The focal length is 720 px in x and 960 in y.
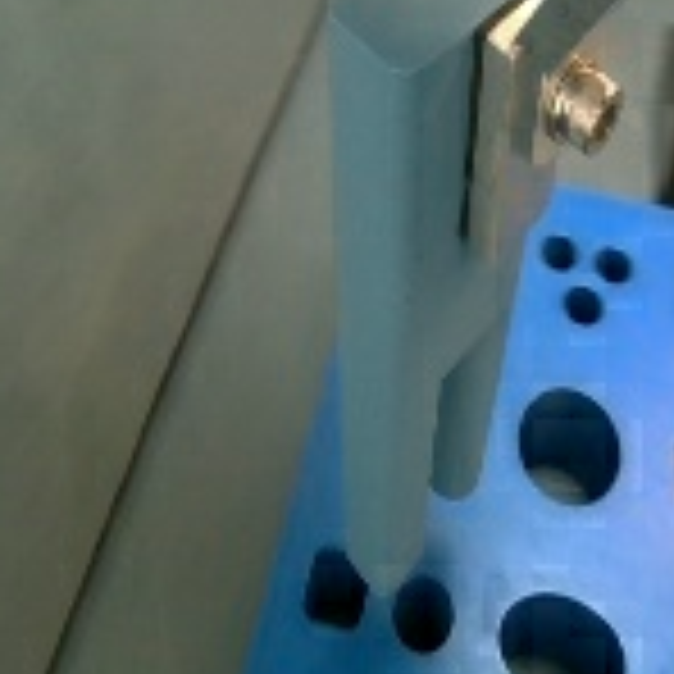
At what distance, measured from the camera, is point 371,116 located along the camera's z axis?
0.416ft

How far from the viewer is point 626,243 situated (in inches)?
13.69

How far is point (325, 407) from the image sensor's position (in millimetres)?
317

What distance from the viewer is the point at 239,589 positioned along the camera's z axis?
33.3 cm

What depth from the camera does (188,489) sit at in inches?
14.14

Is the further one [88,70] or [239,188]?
[239,188]

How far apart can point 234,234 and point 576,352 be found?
214mm

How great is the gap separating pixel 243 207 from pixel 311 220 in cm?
4.4

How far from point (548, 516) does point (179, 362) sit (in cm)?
20.9

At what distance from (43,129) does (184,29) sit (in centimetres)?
11.2

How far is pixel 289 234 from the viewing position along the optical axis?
43.5cm

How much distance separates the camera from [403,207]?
0.437ft

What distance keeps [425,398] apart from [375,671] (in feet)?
0.391

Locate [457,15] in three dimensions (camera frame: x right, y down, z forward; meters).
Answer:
(0.020, -0.040, 0.116)

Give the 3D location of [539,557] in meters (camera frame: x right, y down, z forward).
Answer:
(0.080, 0.065, 0.275)

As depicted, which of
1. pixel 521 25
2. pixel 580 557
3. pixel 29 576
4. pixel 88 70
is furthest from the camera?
pixel 88 70

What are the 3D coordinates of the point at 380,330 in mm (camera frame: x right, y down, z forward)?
(10, -1, 155)

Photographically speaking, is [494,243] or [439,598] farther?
[439,598]

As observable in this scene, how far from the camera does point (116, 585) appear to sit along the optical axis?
33.9 cm

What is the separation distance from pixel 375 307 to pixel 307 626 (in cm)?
14.8

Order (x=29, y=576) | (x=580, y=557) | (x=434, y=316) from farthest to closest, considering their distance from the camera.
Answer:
(x=29, y=576) > (x=580, y=557) > (x=434, y=316)

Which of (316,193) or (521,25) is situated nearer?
(521,25)

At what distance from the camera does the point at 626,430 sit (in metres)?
0.298
